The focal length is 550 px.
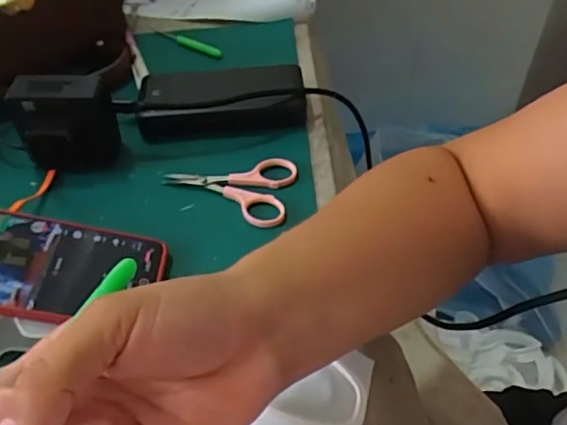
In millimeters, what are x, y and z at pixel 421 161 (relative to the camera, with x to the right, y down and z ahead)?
(90, -33, 360)

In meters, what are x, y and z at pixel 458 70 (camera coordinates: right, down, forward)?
(0.382, -0.309, 1.208)

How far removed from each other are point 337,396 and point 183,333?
139mm

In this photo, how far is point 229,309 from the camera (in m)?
0.21

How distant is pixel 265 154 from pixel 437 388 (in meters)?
0.24

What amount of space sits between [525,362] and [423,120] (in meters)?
0.61

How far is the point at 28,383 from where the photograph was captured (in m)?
0.17

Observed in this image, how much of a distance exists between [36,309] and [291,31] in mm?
438

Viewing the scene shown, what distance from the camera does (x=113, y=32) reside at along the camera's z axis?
560mm

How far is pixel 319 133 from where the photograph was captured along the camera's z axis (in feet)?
1.65

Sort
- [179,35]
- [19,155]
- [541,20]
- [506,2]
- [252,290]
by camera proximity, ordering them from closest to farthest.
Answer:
[252,290], [19,155], [179,35], [506,2], [541,20]

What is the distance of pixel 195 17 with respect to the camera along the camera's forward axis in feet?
2.14

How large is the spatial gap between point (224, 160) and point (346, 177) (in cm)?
27.2

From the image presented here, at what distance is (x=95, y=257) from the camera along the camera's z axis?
0.39 m

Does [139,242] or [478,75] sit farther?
[478,75]

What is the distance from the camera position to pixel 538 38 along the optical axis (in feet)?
4.17

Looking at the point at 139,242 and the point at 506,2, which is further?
the point at 506,2

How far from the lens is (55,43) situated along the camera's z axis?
0.52 meters

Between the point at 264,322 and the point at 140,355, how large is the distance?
52mm

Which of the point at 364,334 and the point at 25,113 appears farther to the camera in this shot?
the point at 25,113

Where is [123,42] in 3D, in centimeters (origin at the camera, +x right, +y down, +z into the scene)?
(-16.9, -18.0, 57.3)

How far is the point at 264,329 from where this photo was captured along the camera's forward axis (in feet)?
0.72

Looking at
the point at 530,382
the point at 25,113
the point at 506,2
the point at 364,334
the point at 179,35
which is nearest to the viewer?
the point at 364,334
